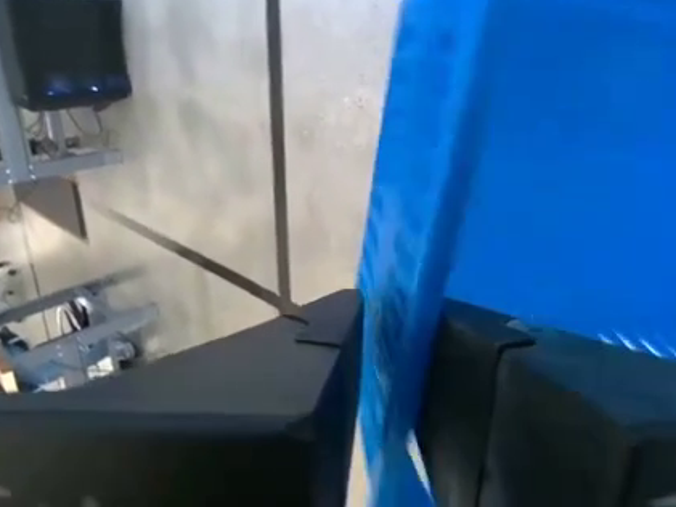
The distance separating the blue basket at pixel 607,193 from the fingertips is 4 inches.
